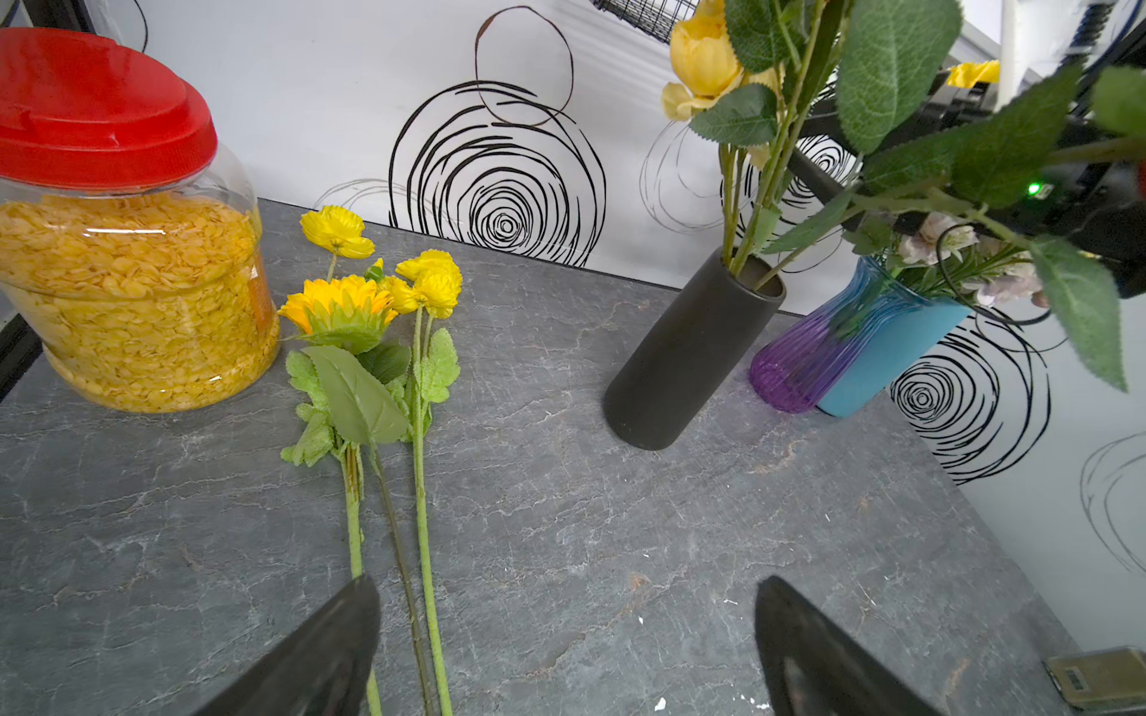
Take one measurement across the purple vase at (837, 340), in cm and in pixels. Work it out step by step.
Actual span ≈ 8.2 cm
Opposite edges: (812, 312), (854, 359)
Apparent span = √((854 − 812)² + (359 − 312)²) = 63 px
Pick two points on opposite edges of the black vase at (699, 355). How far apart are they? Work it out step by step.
Actual span ≈ 8.0 cm
Opposite edges: (657, 322), (726, 376)
Apparent span = √((726 − 657)² + (376 − 322)²) = 88 px
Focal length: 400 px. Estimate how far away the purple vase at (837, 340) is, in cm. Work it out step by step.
Distance from the camera = focal length × actual span / apparent span = 400 × 8.2 / 63 = 52.1 cm
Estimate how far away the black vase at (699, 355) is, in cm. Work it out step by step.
Distance from the camera = focal length × actual span / apparent span = 400 × 8.0 / 88 = 36.4 cm
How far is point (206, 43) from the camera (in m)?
0.414
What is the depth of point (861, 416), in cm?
67.5
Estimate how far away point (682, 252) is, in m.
0.707
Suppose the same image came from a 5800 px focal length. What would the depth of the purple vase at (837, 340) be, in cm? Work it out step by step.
Distance from the camera = focal length × actual span / apparent span = 5800 × 8.2 / 63 = 754.9 cm
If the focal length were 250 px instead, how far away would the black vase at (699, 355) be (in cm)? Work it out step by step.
Distance from the camera = focal length × actual span / apparent span = 250 × 8.0 / 88 = 22.7 cm
